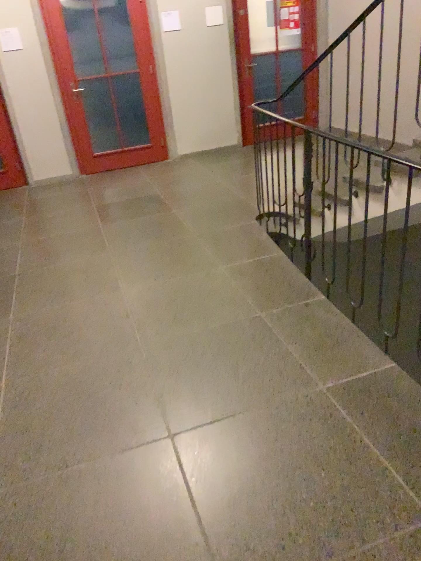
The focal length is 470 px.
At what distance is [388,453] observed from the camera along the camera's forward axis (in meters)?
1.69

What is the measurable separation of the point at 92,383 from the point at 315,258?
144 cm

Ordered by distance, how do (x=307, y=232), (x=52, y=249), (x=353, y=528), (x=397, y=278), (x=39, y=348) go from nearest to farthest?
(x=353, y=528), (x=397, y=278), (x=39, y=348), (x=307, y=232), (x=52, y=249)

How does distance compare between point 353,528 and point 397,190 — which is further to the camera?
point 397,190

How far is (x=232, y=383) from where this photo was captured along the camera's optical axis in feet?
6.98

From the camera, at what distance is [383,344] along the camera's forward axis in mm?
2193

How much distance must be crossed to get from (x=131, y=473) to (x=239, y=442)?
1.38 feet

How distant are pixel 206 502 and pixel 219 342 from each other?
938 mm

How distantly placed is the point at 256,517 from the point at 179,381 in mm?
777

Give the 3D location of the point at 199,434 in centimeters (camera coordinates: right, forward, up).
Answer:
(-4, 187, -64)

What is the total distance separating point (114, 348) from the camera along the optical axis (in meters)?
2.47

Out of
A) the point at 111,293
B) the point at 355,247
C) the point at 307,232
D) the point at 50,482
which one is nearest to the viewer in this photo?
the point at 50,482

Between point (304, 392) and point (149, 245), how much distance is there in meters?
2.00

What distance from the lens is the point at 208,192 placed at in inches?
188

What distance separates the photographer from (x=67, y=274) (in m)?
3.34

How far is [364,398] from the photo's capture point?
1.95 m

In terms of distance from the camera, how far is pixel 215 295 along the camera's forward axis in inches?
112

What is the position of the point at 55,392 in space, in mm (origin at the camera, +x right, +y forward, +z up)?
(-731, 2199, -558)

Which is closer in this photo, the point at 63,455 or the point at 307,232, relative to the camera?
the point at 63,455

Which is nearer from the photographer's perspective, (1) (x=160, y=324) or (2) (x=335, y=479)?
(2) (x=335, y=479)

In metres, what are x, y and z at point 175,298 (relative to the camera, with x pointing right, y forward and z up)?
(-0.21, 2.87, -0.15)

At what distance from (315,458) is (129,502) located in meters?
0.69

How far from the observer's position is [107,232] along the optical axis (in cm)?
402
